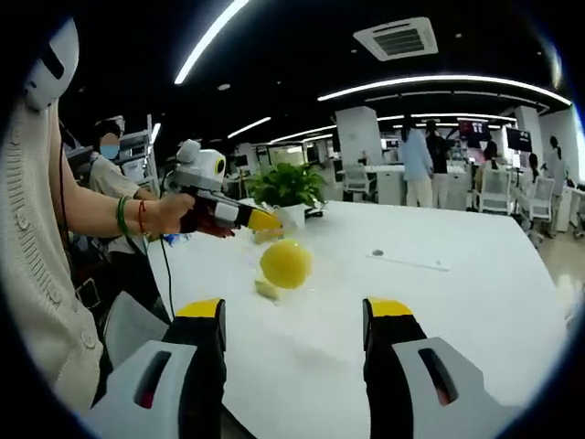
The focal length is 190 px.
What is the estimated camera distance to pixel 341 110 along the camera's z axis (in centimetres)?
495.2

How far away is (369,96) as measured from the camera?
14.298ft

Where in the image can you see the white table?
(475, 303)

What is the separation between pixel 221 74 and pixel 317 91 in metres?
2.22

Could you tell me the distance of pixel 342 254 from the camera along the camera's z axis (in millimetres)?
632

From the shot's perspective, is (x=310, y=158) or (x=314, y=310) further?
(x=310, y=158)

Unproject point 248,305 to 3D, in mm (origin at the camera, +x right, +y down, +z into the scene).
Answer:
(-116, 230, 447)

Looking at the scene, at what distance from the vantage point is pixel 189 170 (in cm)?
24.7

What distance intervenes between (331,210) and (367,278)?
70.0 cm

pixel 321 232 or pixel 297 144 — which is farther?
pixel 297 144

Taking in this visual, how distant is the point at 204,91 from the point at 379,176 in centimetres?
351.0

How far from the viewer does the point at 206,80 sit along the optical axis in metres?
2.38

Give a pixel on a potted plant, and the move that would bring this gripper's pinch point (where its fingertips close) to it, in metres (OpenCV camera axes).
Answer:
(288,187), offset (-0.034, -0.179, 0.689)

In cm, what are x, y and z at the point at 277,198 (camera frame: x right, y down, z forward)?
(-7.1, -7.9, 84.6)

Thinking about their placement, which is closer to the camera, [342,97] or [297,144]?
[342,97]

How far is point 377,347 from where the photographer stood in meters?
0.06

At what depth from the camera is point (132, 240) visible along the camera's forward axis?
86.8 centimetres

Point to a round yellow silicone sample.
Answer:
(285,262)

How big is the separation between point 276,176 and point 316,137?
507.1cm

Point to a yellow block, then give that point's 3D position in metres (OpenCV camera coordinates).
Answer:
(268, 288), at (-0.065, 0.186, 0.469)

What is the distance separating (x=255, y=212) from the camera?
26.5 centimetres
